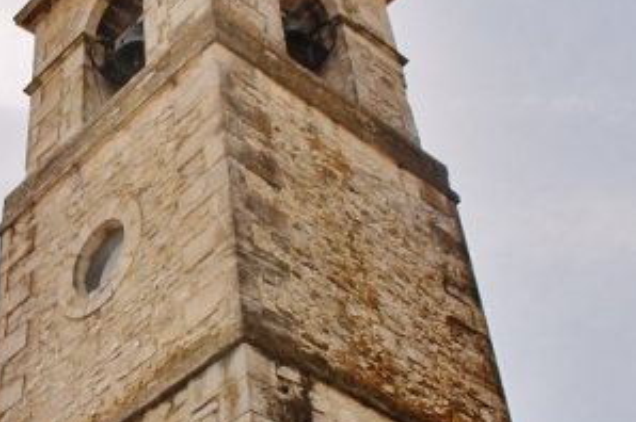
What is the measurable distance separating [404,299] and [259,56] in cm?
218

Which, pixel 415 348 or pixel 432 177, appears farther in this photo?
pixel 432 177

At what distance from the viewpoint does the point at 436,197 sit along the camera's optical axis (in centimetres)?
1033

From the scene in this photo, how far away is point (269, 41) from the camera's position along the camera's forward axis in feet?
32.3

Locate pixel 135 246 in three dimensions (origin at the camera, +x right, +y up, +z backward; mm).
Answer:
(-1284, -248, -8385)

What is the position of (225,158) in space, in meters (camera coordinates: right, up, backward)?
(-0.63, 0.35, -8.08)

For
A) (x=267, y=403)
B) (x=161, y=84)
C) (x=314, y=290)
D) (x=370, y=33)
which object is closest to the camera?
(x=267, y=403)

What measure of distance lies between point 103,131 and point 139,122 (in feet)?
1.46

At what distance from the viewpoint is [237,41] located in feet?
30.2

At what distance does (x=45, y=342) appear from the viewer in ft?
28.4

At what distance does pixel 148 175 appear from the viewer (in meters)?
8.80

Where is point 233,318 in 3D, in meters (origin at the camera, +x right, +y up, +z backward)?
(-0.49, -0.63, -7.02)

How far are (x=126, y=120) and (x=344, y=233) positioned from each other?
203 cm

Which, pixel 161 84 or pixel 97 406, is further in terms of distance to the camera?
pixel 161 84

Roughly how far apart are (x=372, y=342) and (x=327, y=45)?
419 centimetres

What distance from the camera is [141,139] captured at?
9.14 m

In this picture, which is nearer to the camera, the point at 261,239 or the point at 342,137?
the point at 261,239

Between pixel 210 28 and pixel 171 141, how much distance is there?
0.98 m

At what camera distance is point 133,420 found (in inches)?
284

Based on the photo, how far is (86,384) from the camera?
7.94 meters

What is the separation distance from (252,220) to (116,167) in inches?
73.5

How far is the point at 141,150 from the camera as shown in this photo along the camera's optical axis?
29.7 feet

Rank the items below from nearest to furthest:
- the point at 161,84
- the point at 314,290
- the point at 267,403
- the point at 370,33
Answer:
1. the point at 267,403
2. the point at 314,290
3. the point at 161,84
4. the point at 370,33
